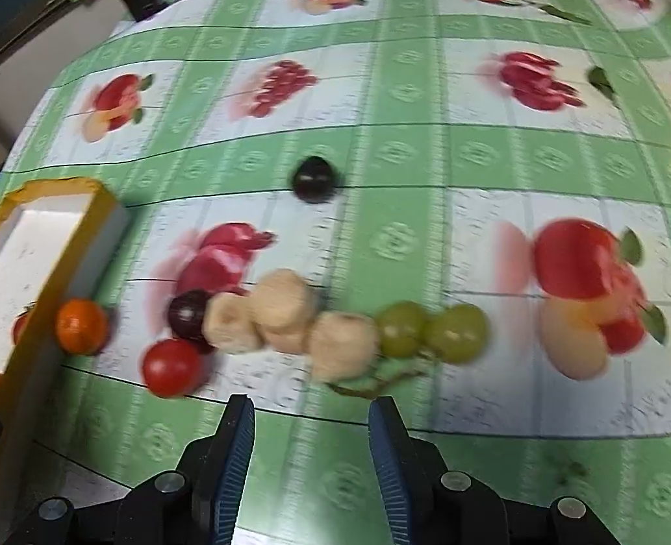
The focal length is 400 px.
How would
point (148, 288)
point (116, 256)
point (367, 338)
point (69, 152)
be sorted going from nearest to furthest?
point (367, 338) < point (148, 288) < point (116, 256) < point (69, 152)

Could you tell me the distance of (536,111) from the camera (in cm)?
24.3

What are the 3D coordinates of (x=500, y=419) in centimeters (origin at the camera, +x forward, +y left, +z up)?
(15.5, -7.3, -6.2)

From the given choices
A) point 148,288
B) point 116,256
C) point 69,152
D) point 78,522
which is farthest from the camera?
point 69,152

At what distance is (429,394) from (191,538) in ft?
0.421

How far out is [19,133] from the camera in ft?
4.818

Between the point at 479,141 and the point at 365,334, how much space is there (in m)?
0.156

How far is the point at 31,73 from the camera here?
121.3 cm

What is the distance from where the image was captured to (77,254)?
22.5 centimetres

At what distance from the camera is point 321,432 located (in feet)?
0.554

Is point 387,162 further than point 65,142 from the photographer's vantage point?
No

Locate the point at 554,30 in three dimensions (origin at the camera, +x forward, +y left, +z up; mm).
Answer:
(302, -221, 245)

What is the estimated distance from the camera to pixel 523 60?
0.279m

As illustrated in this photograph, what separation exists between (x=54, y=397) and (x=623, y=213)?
0.378 meters

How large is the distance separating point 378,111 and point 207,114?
0.156 m

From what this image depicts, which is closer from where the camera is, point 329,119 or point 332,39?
point 329,119

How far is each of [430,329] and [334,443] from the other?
0.214 ft

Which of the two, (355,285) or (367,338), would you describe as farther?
(355,285)

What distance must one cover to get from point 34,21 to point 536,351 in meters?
1.870

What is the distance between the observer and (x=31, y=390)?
19.2 centimetres

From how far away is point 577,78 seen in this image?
25.7 cm

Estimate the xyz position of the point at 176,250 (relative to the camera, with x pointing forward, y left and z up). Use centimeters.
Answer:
(24.6, 10.3, 1.5)

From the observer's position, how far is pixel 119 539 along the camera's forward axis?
0.052 m
